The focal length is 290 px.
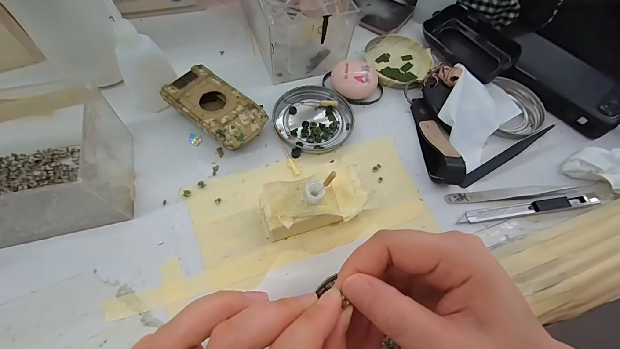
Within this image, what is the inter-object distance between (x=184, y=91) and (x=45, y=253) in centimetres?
16.9

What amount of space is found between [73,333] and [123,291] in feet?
0.122

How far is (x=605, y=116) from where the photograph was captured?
11.35 inches

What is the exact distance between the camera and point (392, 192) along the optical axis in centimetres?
26.1

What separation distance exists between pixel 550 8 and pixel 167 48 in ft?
1.492

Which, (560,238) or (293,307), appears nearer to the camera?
(293,307)

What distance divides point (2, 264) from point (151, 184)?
4.45 inches

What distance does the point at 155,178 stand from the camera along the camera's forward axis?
252mm

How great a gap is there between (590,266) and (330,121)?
0.828ft

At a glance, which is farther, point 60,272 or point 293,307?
point 60,272

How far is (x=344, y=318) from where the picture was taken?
137 mm

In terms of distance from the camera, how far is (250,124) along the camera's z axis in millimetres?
261

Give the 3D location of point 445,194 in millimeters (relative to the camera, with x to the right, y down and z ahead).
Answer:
(124, 18, 263)

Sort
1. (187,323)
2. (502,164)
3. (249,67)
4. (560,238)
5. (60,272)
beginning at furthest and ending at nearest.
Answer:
(249,67)
(502,164)
(560,238)
(60,272)
(187,323)

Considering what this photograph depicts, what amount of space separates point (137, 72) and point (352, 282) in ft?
0.816

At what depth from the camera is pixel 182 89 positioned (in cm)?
26.9

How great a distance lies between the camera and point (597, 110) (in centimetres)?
29.2

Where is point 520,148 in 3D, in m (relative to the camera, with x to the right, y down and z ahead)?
(0.212, -0.026, 0.289)

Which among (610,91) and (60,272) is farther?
(610,91)

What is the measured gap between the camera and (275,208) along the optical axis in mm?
212

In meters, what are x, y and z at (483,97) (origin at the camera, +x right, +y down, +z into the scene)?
(0.183, -0.081, 0.302)

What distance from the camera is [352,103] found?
1.005 feet

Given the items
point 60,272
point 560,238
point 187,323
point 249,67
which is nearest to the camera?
point 187,323
